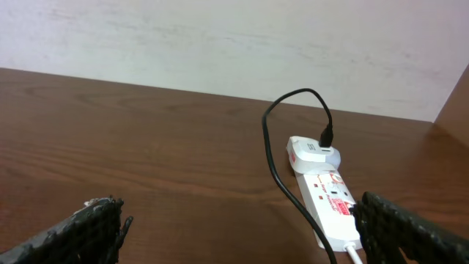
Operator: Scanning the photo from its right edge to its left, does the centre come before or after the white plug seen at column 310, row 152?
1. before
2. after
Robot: 2. after
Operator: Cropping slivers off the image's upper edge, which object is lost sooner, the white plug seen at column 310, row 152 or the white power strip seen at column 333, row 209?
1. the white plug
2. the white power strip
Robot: 1. the white plug
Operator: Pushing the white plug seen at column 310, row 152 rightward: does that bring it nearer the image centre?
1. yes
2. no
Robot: 2. no
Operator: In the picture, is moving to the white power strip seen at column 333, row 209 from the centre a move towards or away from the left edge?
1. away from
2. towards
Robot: 1. away from
